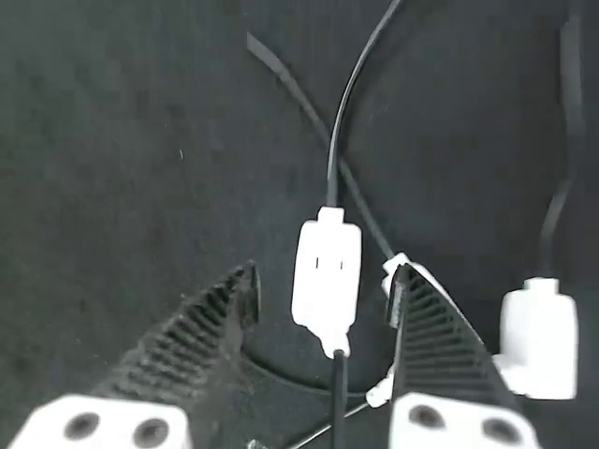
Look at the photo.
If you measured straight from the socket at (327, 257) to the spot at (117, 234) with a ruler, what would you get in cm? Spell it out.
eleven centimetres
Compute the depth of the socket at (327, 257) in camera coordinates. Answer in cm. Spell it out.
twenty centimetres
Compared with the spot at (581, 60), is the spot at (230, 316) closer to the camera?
yes
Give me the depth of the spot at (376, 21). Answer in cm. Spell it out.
twenty-two centimetres
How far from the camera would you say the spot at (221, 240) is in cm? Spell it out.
twenty-two centimetres
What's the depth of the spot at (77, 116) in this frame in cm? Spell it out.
twenty-two centimetres
